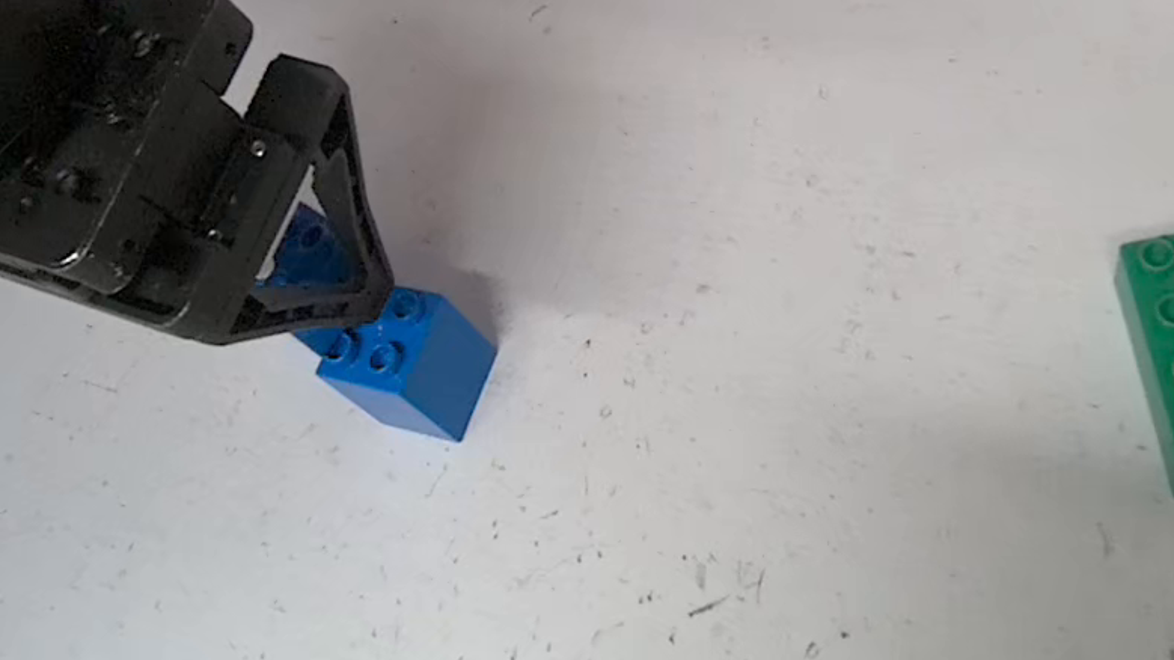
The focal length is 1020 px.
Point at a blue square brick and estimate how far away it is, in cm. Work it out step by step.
Pixel: (407, 366)
Opposite edges: (365, 408), (444, 300)
Span in the image = √((444 - 365)² + (408 - 300)²) = 134 px
True span ≈ 3.8 cm
Distance = focal length × true span / span in the image = 1020 × 3.8 / 134 = 28.9 cm
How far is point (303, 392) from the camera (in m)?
0.352
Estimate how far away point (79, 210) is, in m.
0.209
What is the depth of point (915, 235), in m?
0.322
